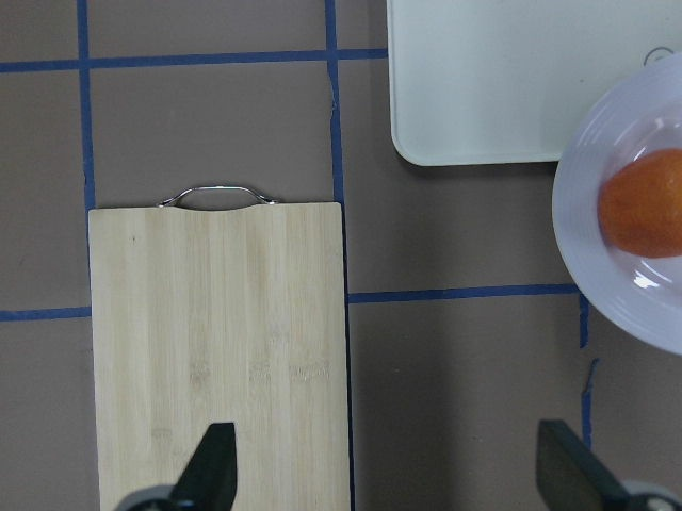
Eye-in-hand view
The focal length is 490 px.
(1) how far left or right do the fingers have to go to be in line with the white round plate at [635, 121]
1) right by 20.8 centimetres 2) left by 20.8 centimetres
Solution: 1
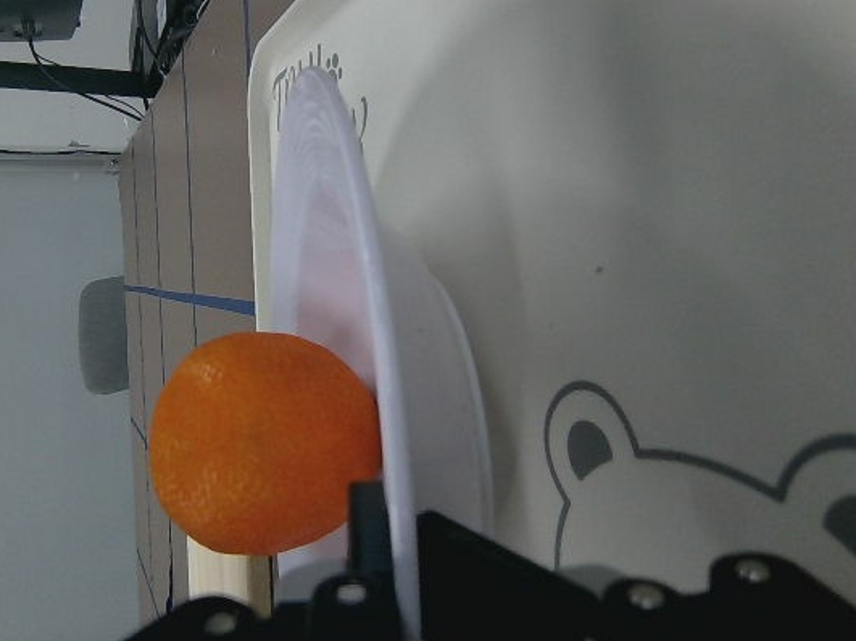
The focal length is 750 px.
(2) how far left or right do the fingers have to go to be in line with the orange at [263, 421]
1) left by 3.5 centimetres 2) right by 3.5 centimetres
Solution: 1
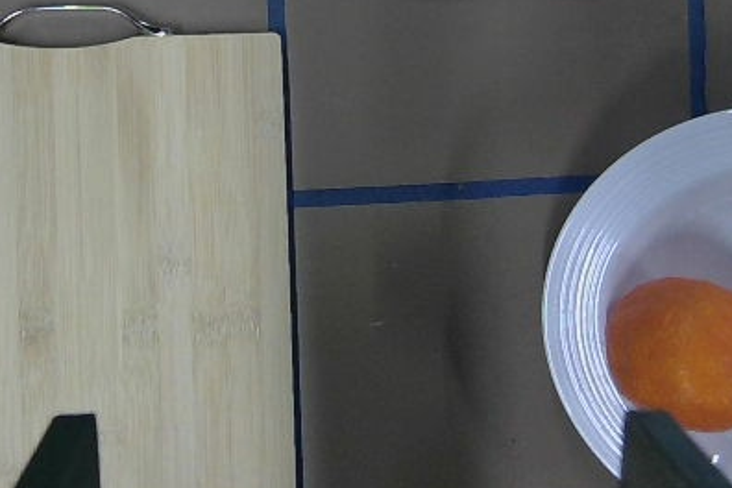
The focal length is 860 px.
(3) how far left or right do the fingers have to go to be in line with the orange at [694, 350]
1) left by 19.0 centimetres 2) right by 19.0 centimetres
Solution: 2
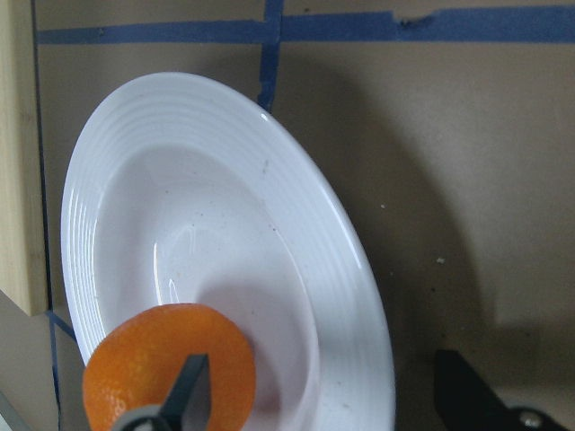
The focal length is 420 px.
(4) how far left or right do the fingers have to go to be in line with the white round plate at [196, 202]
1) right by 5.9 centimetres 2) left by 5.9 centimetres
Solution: 2
